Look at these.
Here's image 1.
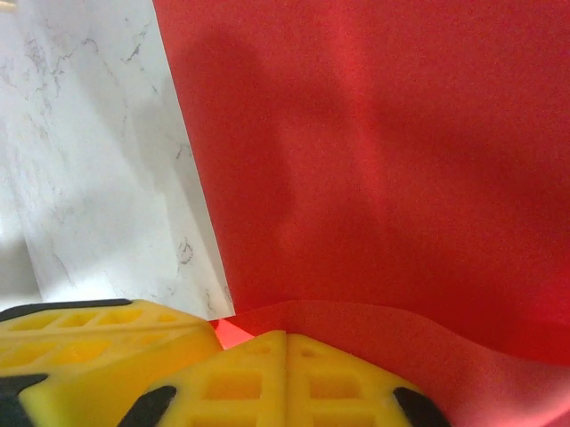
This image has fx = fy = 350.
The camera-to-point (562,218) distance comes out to 1.8 inches.
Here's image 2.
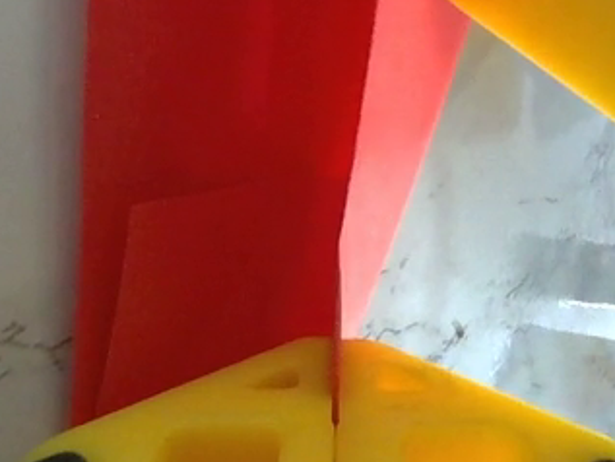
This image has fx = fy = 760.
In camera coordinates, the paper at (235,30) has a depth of 3.4 inches.
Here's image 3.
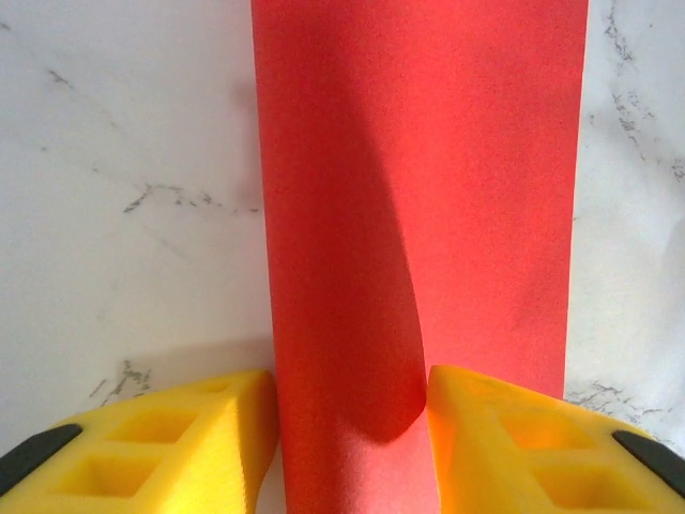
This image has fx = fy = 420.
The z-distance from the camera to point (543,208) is 4.3 inches.
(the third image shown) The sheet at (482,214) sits 3.9 inches from the camera.
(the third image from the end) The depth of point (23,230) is 18.3 inches.
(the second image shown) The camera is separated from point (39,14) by 2.7 inches.
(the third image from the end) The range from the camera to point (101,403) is 2.7 inches.
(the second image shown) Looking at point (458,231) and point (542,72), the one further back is point (542,72).
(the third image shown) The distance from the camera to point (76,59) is 2.7 inches.
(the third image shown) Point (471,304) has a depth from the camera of 4.0 inches.
